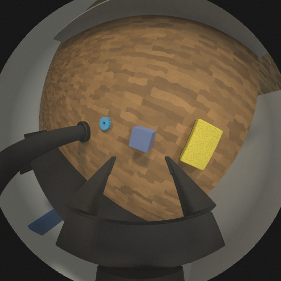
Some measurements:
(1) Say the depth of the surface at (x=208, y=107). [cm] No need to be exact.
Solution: Roughly 20 centimeters.
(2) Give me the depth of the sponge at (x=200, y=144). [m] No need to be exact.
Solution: It's roughly 0.19 meters from the lens.
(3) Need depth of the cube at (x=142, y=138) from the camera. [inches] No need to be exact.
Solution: The depth is 9 inches.
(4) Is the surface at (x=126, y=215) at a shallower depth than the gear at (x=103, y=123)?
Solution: No
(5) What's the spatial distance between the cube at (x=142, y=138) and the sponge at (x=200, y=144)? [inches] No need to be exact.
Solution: Approximately 6 inches.
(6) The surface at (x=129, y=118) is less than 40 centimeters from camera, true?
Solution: Yes
